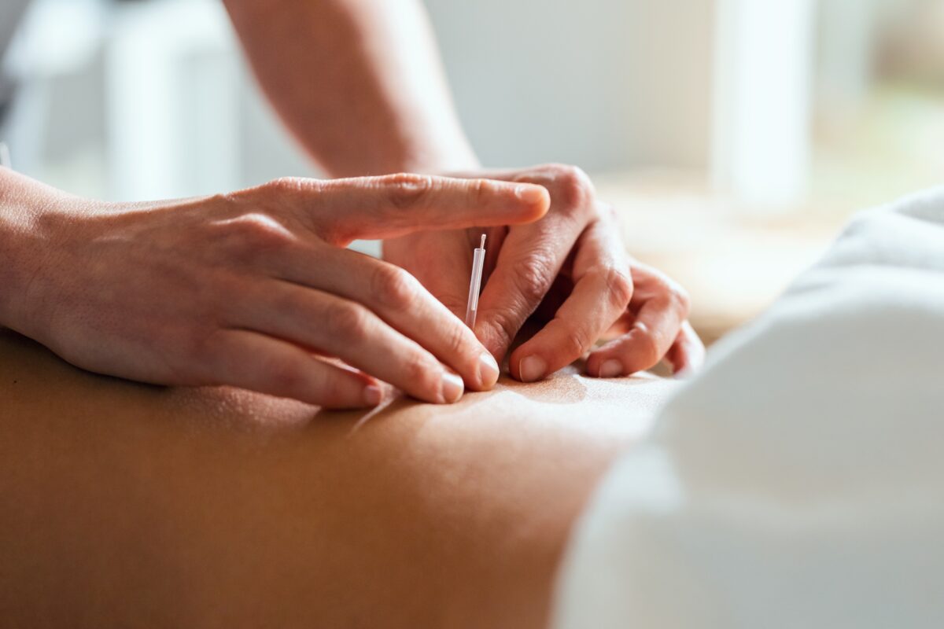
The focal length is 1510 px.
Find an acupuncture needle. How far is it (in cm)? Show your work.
Pixel: (475, 284)
Opposite edges: (469, 326), (482, 234)
Size in pixels = sqrt((482 - 469)^2 + (326 - 234)^2) = 93 px
True size: about 3.0 cm
Distance from the camera = focal length * true size / size in pixels = 1510 * 3.0 / 93 = 48.7 cm
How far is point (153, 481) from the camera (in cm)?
39.7
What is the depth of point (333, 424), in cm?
40.9
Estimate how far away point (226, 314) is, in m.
0.427
